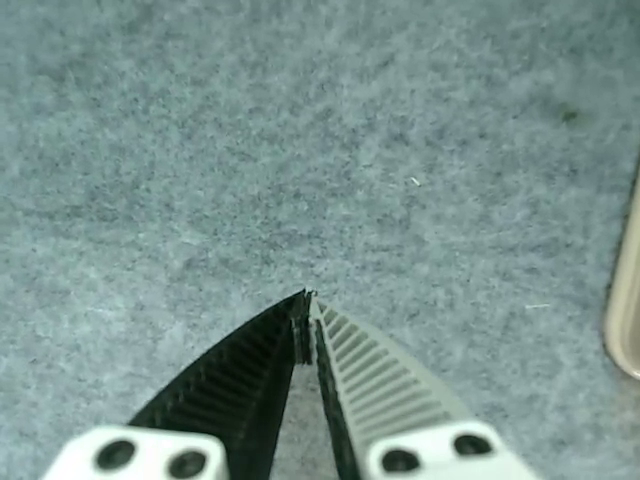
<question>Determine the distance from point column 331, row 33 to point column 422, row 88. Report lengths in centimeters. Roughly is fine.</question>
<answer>It comes to 3 cm.</answer>
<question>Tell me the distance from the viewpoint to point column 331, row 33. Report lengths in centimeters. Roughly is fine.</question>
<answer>The camera is 12 cm from point column 331, row 33.</answer>
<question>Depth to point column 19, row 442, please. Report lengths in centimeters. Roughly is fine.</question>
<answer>Somewhere near 16 cm.</answer>
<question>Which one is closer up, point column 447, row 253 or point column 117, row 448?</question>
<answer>Point column 117, row 448 is nearer the lens.</answer>
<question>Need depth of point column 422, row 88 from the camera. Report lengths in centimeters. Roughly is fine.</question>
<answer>Estimated at 12 cm.</answer>
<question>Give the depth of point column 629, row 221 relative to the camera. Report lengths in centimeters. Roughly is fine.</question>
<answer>Approximately 12 cm.</answer>
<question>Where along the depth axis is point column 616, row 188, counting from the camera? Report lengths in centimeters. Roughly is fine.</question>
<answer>Approximately 12 cm.</answer>
